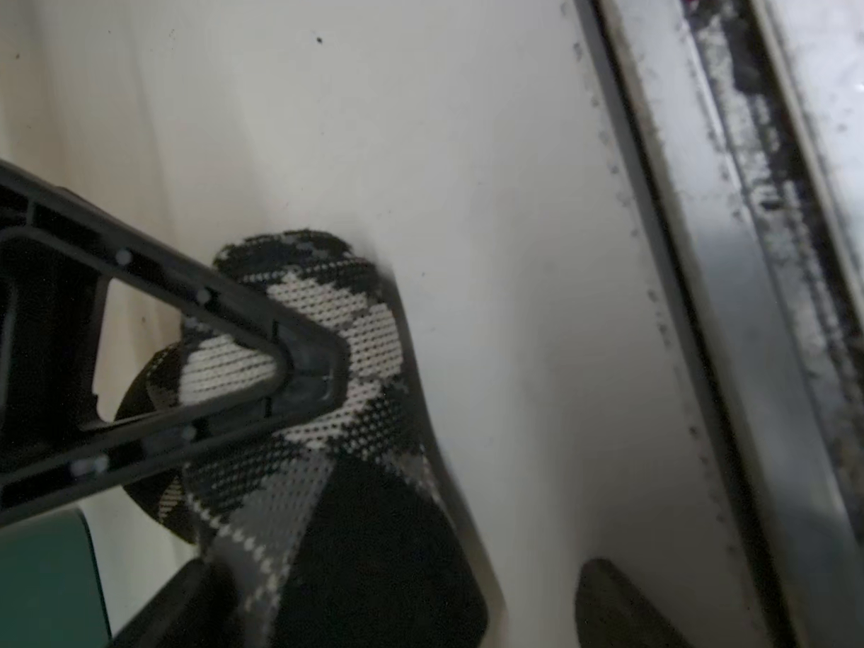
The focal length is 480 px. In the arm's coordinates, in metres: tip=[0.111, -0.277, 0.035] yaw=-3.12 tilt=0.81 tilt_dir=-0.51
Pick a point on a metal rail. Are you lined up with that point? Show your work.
Metal rail: pixel (753, 334)
Going straight down, the gripper lands at: (398, 592)
Offset right in the image ≈ 0.052 m
Offset up in the image ≈ 0.050 m
Image right, in the arm's axes = (cos(yaw), sin(yaw)) = (cos(-3.12), sin(-3.12)) = (-1.000, -0.022)
Image up, in the arm's axes = (-sin(yaw), cos(yaw)) = (0.022, -1.000)
Move = offset right × image right + offset up × image up = 0.052 × (-1.000, -0.022) + 0.050 × (0.022, -1.000) = (-0.051, -0.051) m
New position = tip + move = (0.111, -0.277) + (-0.051, -0.051) = (0.060, -0.328) m
Distance to move = √((-0.051)² + (-0.051)²) = 0.072 m
Lined up (within 0.02 m)? 0.072 ≥ 0.02, so no
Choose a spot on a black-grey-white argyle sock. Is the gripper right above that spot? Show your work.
Black-grey-white argyle sock: pixel (310, 453)
Going straight down, the gripper lands at: (398, 592)
Offset right in the image ≈ -0.016 m
Offset up in the image ≈ 0.024 m
Image right, in the arm's axes = (cos(yaw), sin(yaw)) = (cos(-3.12), sin(-3.12)) = (-1.000, -0.022)
Image up, in the arm's axes = (-sin(yaw), cos(yaw)) = (0.022, -1.000)
Move = offset right × image right + offset up × image up = -0.016 × (-1.000, -0.022) + 0.024 × (0.022, -1.000) = (0.017, -0.024) m
New position = tip + move = (0.111, -0.277) + (0.017, -0.024) = (0.128, -0.301) m
Distance to move = √(0.017² + (-0.024)²) = 0.029 m
Lined up (within 0.02 m)? 0.029 ≥ 0.02, so no
